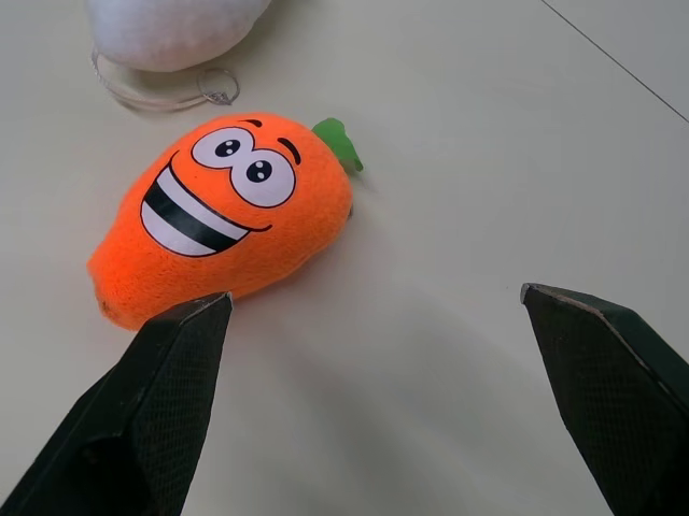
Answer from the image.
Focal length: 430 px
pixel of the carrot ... (x=226, y=215)
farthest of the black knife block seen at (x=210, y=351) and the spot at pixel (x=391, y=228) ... No black knife block visible
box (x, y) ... Not in frame
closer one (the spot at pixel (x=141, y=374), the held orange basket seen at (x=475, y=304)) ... Can't see any held orange basket
